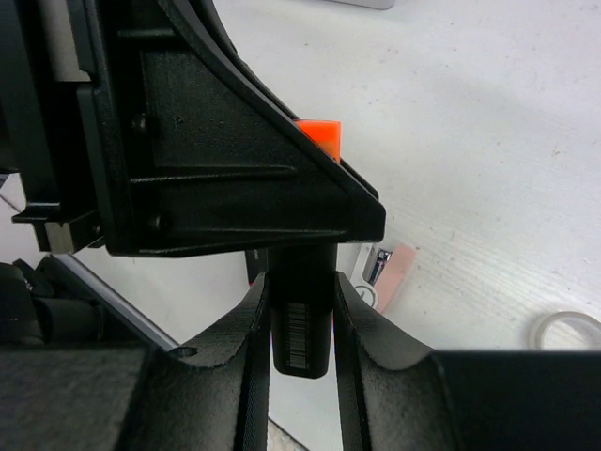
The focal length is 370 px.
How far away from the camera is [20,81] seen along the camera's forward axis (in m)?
0.089

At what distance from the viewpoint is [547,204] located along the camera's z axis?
28.8cm

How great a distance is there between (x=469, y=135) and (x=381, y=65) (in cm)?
11.0

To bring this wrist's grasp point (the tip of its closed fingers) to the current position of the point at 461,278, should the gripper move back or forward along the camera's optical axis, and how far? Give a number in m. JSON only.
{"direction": "forward", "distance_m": 0.145}

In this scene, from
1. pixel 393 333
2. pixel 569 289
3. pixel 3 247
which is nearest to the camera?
pixel 393 333

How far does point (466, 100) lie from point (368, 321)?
11.67 inches

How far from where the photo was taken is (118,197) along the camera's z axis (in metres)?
0.102

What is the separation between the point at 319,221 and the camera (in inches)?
4.42

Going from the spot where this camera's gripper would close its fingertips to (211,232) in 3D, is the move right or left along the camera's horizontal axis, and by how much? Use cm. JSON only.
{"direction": "left", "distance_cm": 2.8}

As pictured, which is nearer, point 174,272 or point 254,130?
point 254,130

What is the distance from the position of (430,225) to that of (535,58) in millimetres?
173

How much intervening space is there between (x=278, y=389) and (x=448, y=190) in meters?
0.223

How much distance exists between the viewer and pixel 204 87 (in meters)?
0.101

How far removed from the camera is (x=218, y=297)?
1.145 feet

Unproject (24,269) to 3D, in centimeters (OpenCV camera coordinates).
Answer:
(-29.7, 4.0, 38.3)

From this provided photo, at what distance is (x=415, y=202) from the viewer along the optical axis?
317 mm

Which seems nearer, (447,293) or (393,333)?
(393,333)

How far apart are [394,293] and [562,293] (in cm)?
12.2

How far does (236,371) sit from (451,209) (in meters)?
0.278

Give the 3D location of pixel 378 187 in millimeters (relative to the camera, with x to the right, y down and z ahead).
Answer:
(63, -39, 329)

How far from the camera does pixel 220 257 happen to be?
358 millimetres

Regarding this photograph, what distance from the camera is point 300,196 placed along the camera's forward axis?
11.0 cm

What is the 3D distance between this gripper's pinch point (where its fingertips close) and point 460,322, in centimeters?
19.1

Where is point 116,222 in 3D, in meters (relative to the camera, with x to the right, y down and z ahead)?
(-0.054, -0.003, 0.104)

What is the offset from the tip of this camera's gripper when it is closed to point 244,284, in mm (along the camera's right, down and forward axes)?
(-58, 31, 195)

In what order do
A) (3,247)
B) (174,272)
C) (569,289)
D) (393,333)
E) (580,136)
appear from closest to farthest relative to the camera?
(393,333), (569,289), (580,136), (174,272), (3,247)

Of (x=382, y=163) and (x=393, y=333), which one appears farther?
(x=382, y=163)
